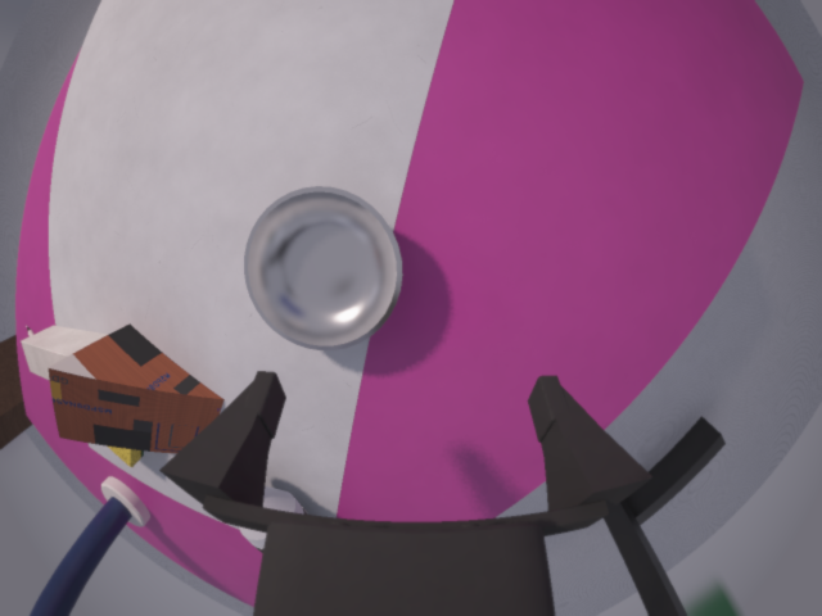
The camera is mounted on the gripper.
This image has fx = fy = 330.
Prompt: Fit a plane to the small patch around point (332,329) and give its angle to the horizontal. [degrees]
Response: Around 49°.

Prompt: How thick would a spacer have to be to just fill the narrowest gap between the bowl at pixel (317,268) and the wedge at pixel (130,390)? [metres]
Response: Around 0.10 metres.

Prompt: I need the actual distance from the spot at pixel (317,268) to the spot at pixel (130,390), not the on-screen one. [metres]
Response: Around 0.17 metres.

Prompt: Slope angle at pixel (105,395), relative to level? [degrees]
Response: Around 40°.

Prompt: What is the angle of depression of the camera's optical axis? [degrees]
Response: Around 73°.

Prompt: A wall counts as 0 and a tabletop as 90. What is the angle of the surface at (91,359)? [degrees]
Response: Around 0°.

